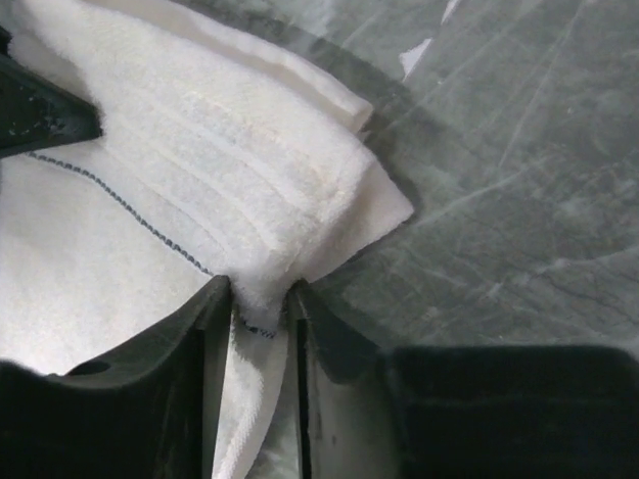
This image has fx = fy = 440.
Is the pointing axis of your fingers within 2 inches of the towel at (228, 183)?
yes

